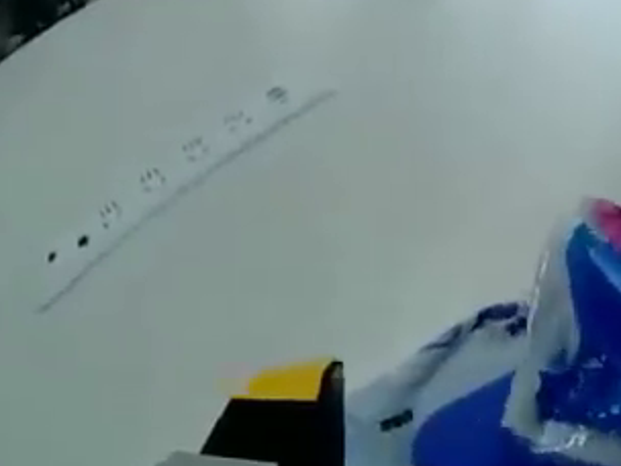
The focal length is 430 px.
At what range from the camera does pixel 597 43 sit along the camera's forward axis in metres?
0.356

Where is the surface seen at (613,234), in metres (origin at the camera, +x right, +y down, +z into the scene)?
(0.107, 0.003, 0.128)

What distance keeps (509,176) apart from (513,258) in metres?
0.067

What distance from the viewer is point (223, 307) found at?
247mm

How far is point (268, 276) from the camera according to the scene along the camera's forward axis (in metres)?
0.254

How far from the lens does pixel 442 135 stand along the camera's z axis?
0.299 metres

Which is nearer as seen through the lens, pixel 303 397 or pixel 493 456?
pixel 303 397

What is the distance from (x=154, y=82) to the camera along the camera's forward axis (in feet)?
1.364

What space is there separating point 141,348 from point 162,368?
0.020 metres

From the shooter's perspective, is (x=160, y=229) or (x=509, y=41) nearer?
(x=160, y=229)

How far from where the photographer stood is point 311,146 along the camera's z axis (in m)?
0.315

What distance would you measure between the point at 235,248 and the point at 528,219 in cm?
18.3

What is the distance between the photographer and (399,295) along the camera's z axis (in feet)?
0.759

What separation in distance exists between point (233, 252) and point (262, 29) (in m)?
0.290

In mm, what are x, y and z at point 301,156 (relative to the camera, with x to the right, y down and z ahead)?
(-8, -53, 310)

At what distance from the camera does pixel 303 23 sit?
0.443 m

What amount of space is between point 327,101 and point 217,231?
144mm

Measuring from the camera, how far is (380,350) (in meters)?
0.214

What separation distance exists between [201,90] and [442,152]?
234 millimetres

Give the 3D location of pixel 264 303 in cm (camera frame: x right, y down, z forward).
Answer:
(-2.8, 3.9, 24.4)

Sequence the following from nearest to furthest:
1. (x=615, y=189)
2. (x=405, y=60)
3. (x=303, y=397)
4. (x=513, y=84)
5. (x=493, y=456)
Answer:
(x=303, y=397) < (x=493, y=456) < (x=615, y=189) < (x=513, y=84) < (x=405, y=60)

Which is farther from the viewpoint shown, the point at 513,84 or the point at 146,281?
the point at 513,84

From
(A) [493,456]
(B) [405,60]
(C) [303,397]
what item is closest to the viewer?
(C) [303,397]
